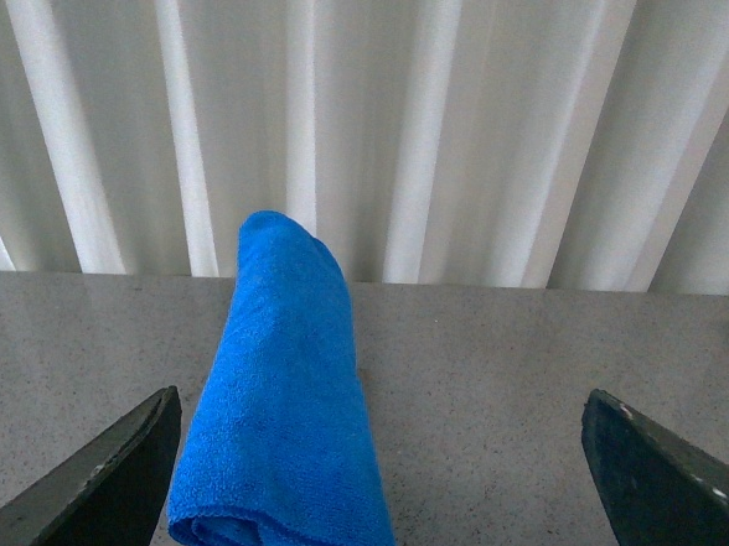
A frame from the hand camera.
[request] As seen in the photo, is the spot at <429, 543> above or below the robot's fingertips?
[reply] The spot at <429, 543> appears below the robot's fingertips in the photo.
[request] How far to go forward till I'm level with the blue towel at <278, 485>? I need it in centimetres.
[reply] Approx. 8.4 cm.
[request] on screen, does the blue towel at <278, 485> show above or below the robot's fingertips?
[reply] In the image, the blue towel at <278, 485> is below the robot's fingertips.
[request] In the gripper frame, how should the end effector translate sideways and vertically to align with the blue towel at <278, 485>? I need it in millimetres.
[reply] The gripper should go 34 mm to the left and 124 mm down.
